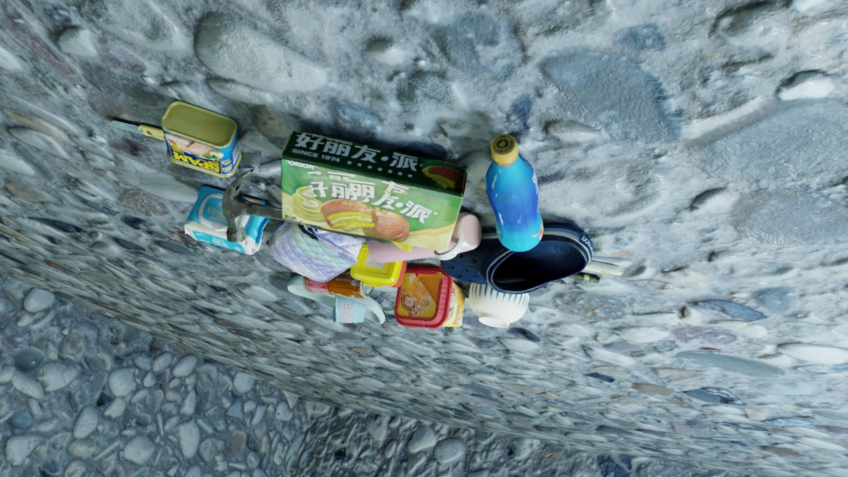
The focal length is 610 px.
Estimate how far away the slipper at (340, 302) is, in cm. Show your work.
Opposite edges: (288, 281), (385, 321)
Actual size parallel to the image plane ≈ 24.4 cm
Size in the image = √((385 - 288)² + (321 - 281)²) = 105 px
Depth = focal length · actual size / size in the image = 610 · 24.4 / 105 = 141.8 cm
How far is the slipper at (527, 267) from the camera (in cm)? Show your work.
Opposite edges: (440, 264), (594, 249)
Actual size parallel to the image plane ≈ 23.5 cm
Size in the image = √((594 - 440)² + (264 - 249)²) = 155 px
Depth = focal length · actual size / size in the image = 610 · 23.5 / 155 = 92.5 cm
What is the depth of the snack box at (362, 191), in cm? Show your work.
Opposite edges: (281, 173), (459, 212)
Actual size parallel to the image plane ≈ 24.6 cm
Size in the image = √((459 - 281)² + (212 - 173)²) = 182 px
Depth = focal length · actual size / size in the image = 610 · 24.6 / 182 = 82.5 cm
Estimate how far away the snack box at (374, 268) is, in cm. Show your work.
Opposite edges: (357, 259), (403, 280)
Actual size parallel to the image plane ≈ 9.3 cm
Size in the image = √((403 - 357)² + (280 - 259)²) = 51 px
Depth = focal length · actual size / size in the image = 610 · 9.3 / 51 = 111.2 cm
